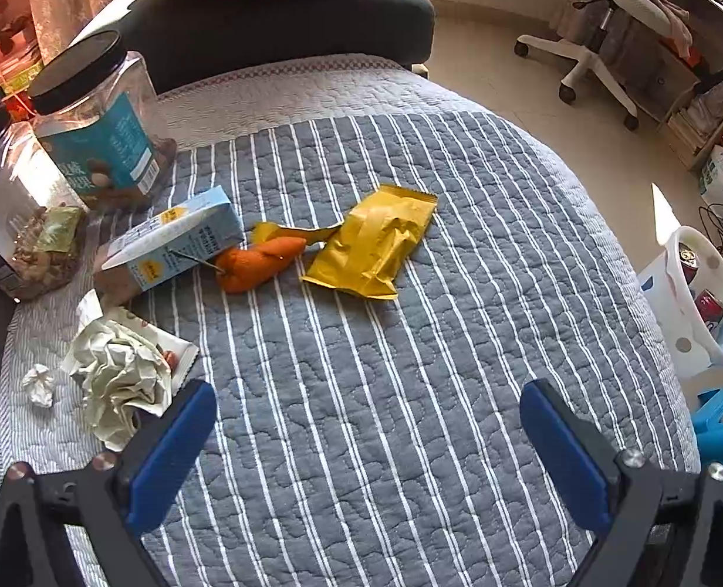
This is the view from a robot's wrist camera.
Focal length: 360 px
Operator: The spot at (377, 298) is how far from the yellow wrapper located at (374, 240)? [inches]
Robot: 1.9 in.
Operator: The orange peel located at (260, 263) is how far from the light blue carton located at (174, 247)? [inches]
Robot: 2.6 in.
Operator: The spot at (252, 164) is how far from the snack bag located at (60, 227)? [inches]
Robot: 8.0 in.
